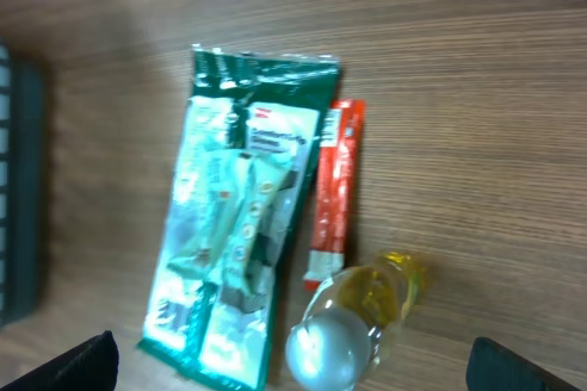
the red packet camera range	0.305 metres.
the green package longest visible dimension	0.296 metres.
